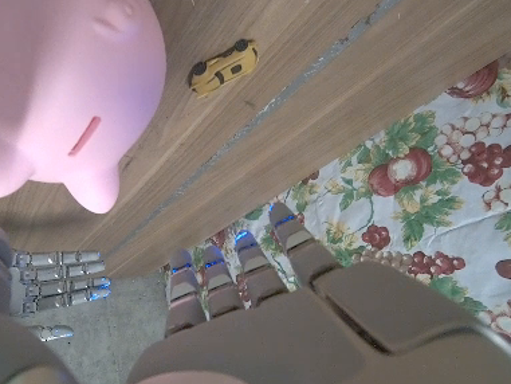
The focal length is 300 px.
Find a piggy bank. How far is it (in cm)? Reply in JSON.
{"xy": [50, 89], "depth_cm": 14.6}
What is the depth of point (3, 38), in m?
0.137
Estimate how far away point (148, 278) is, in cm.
103.2
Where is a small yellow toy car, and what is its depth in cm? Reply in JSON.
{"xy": [223, 65], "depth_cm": 28.4}
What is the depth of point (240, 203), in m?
0.668
